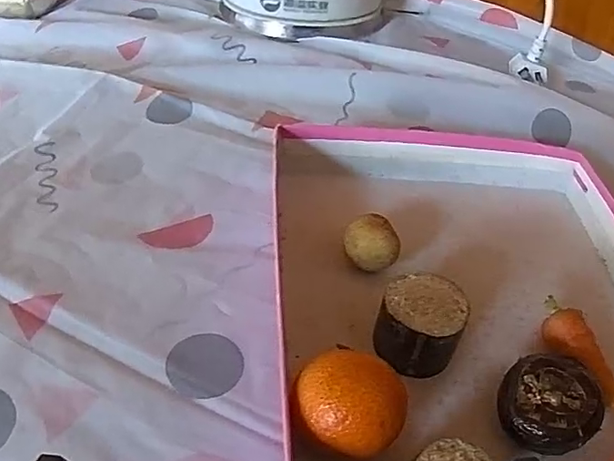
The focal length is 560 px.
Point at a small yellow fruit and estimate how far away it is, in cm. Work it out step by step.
Pixel: (369, 240)
Edges: (358, 218), (383, 268)
Span in the image = sqrt((383 - 358)**2 + (268 - 218)**2) = 56 px
Physical span ~ 2.5 cm
Distance from the camera = focal length * physical span / span in the image = 560 * 2.5 / 56 = 25.0 cm
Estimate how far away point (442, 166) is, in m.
0.303
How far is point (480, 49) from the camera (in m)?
0.456
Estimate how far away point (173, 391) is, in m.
0.211
